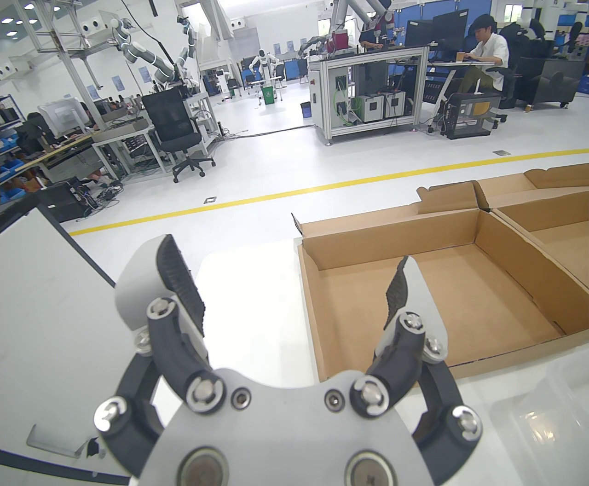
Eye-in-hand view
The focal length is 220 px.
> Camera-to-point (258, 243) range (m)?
About 1.63 m.
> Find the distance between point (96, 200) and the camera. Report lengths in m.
About 2.74 m.
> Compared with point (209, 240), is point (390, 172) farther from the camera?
Yep.
